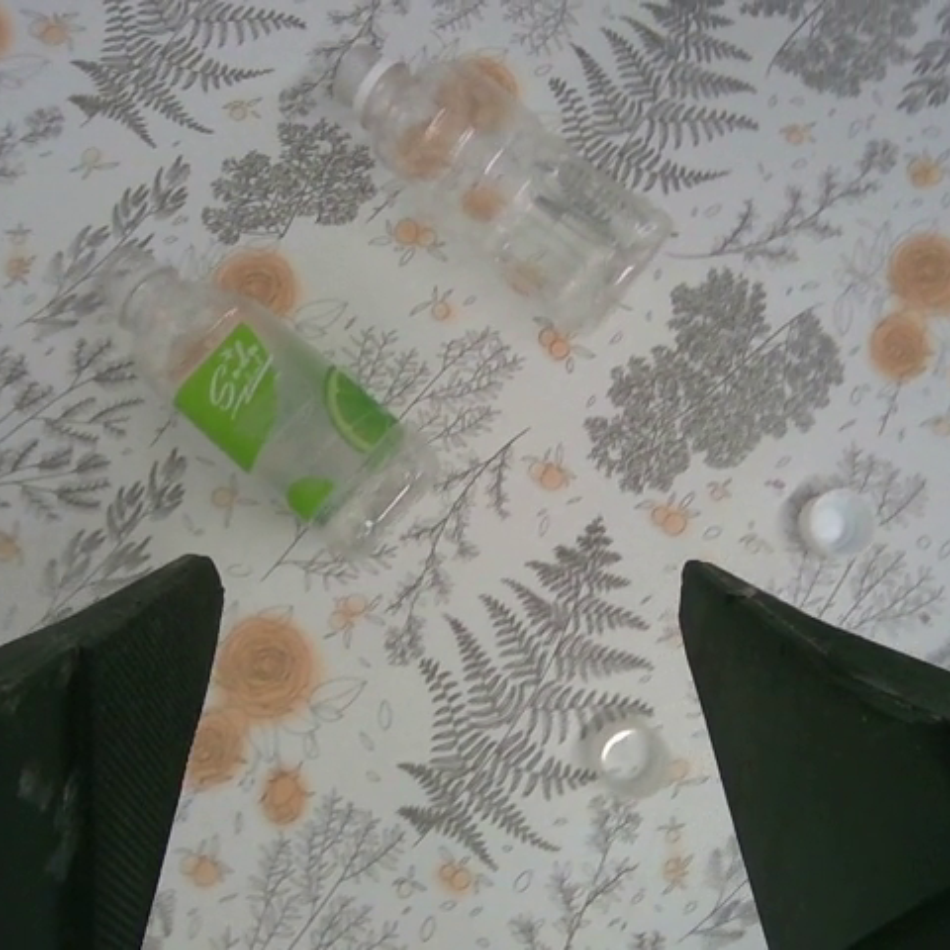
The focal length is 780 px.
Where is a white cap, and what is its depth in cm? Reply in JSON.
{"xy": [361, 64], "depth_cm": 34.5}
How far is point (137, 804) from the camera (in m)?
0.11
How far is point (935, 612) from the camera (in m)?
0.35
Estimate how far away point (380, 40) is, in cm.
38.3
